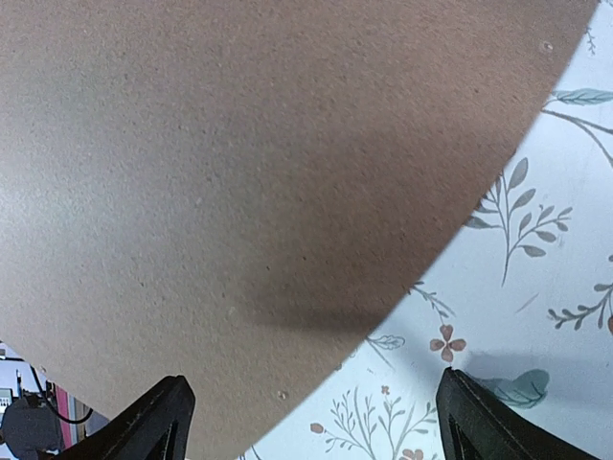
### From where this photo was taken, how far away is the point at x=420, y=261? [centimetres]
10.3 centimetres

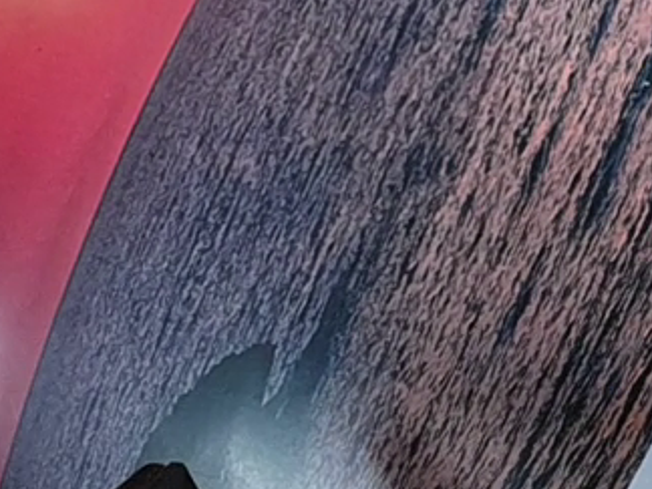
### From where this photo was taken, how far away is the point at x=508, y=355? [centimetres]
11.4 centimetres

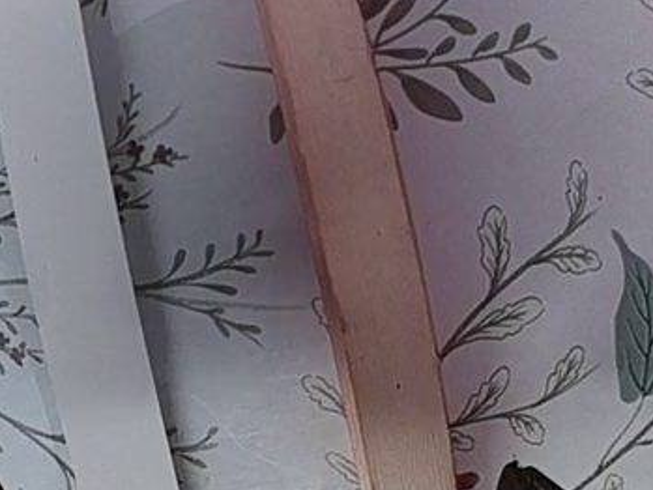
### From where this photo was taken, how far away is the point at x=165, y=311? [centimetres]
13.5 centimetres

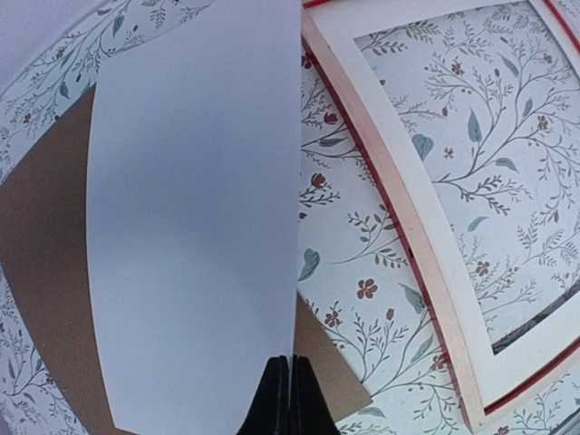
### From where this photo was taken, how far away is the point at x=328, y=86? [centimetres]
24.3 centimetres

